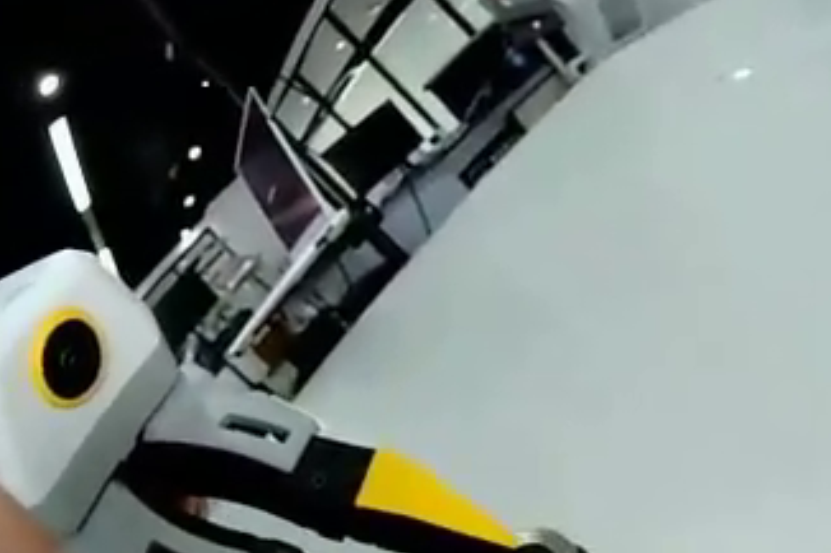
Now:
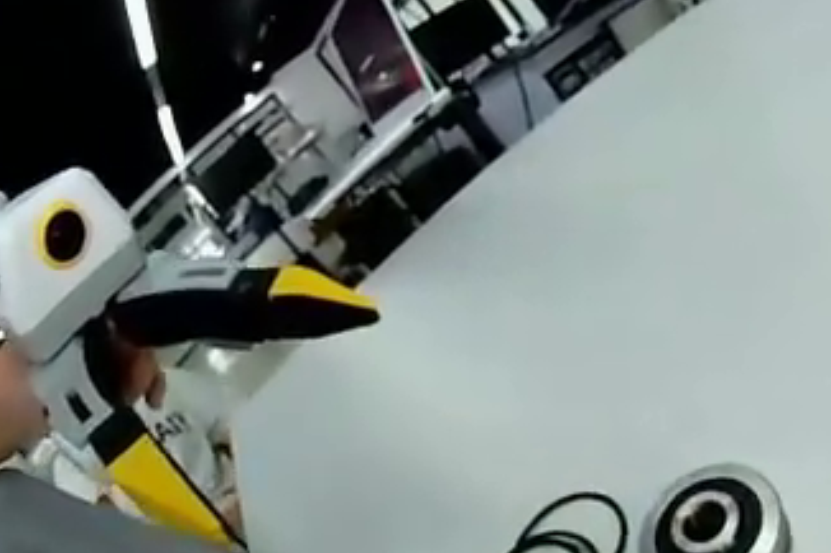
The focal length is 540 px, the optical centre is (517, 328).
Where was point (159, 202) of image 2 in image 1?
hidden
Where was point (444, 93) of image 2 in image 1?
[343, 213]
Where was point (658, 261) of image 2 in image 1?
[517, 349]
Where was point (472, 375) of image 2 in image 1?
hidden
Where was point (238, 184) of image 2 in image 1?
[184, 322]
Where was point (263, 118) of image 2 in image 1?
[202, 253]
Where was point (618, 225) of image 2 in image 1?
[488, 320]
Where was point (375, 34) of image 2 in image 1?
[276, 166]
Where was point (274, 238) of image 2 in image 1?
[226, 373]
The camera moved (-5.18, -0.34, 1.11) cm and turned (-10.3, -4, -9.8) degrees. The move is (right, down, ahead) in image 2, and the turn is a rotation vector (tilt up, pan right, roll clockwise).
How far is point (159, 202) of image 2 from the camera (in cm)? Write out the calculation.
Same point in image 1: hidden, so can't triangulate
Depth ≈ 334.2 cm
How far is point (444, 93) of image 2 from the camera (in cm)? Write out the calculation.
Same point in image 1: (343, 213)
Lens distortion: too large to triangulate
Depth ≈ 63.6 cm
